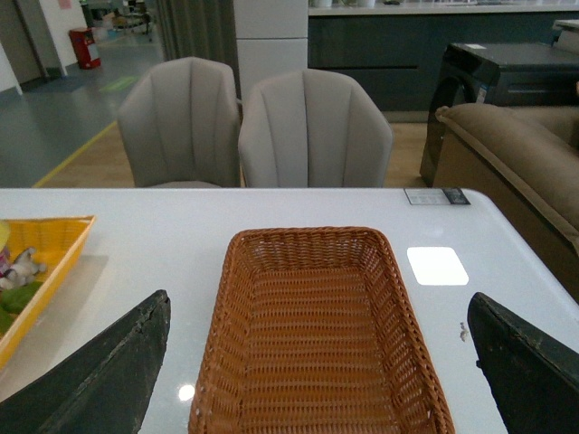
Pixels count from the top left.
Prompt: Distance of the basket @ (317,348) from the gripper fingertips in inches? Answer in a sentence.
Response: Right now, the basket @ (317,348) is 15.4 inches from the gripper tips.

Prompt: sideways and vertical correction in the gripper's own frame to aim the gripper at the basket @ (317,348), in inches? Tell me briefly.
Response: The gripper should go 1.1 inches right and 12.0 inches down.

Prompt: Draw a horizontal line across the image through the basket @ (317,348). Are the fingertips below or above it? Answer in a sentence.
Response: The fingertips appear above the basket @ (317,348) in the image.

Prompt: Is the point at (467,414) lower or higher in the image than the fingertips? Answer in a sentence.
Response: In the image, the point at (467,414) appears lower than the fingertips.

